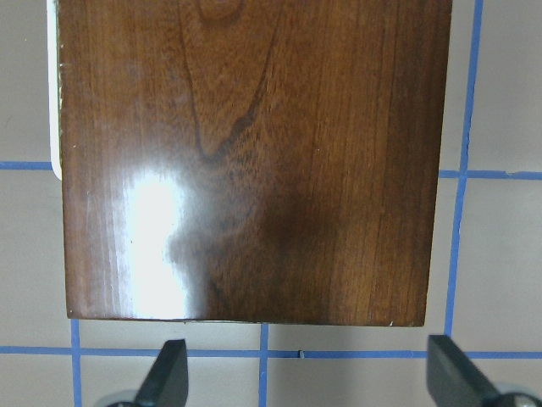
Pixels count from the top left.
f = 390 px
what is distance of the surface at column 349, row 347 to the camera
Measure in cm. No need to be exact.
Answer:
52 centimetres
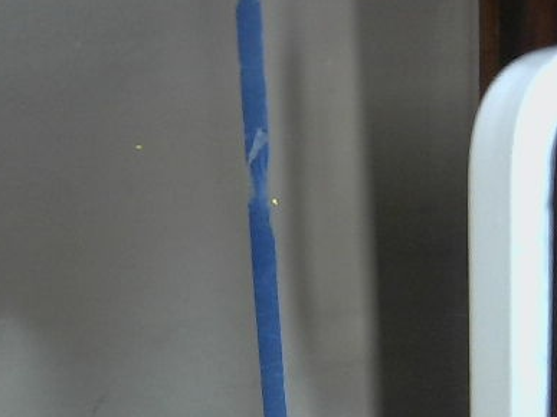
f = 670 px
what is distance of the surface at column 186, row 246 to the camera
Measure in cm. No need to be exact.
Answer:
25 centimetres
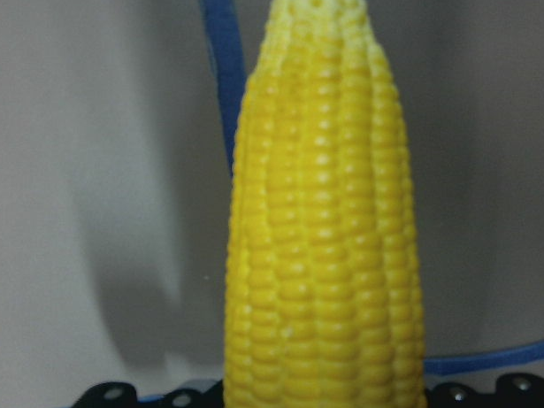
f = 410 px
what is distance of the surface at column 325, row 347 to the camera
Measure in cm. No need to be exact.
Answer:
9 centimetres
